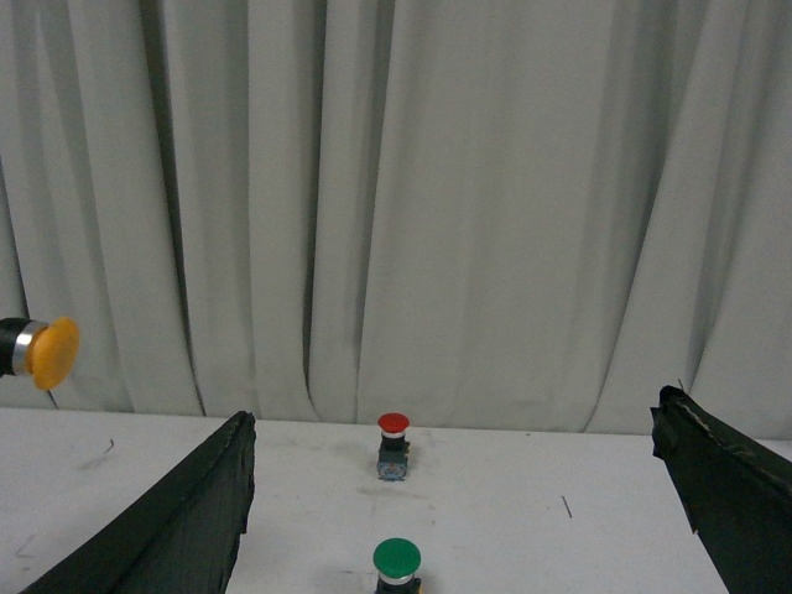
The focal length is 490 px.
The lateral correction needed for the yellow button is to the left.
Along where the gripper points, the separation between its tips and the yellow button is 168 mm.
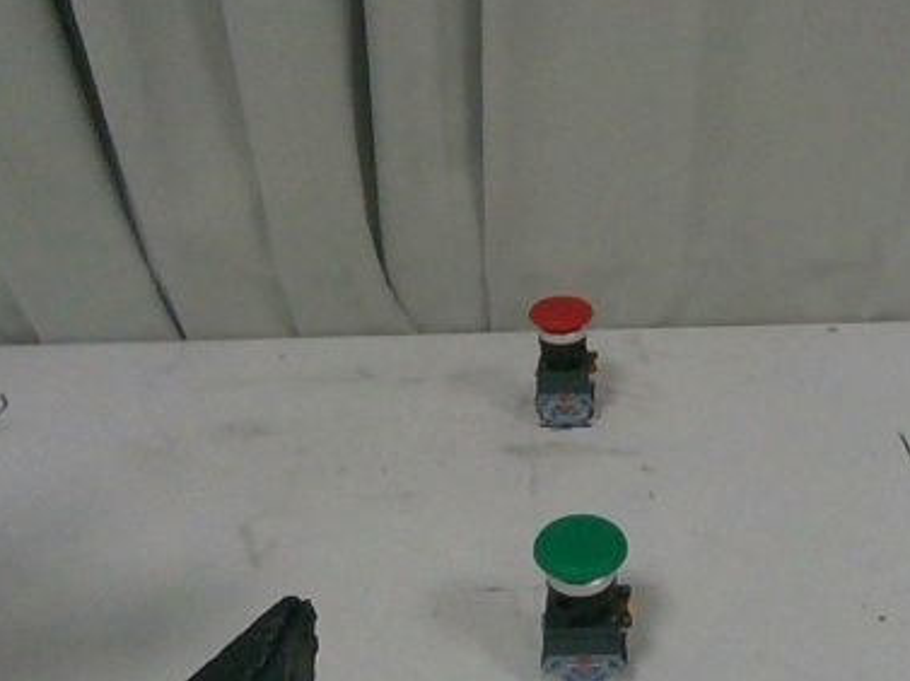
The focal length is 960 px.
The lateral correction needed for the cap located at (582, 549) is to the left.
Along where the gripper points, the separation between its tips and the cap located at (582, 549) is 227 mm.
